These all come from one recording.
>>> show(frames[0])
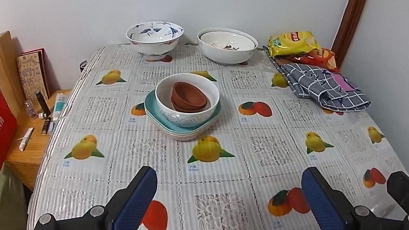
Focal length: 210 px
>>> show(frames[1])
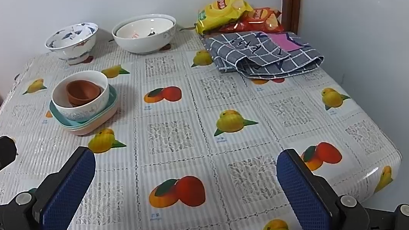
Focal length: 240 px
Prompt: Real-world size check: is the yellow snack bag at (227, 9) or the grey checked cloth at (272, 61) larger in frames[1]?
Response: the grey checked cloth

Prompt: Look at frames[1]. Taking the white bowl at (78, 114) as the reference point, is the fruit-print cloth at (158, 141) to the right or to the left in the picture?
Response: right

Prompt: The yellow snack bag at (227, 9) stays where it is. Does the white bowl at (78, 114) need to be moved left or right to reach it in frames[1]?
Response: right

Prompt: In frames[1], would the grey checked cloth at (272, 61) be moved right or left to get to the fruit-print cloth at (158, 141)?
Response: left

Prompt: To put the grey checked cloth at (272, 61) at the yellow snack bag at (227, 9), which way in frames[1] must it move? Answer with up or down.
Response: up

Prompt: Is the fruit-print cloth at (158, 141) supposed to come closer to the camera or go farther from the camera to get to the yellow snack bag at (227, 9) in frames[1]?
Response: farther

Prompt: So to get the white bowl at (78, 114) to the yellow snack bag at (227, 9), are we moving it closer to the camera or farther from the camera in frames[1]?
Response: farther

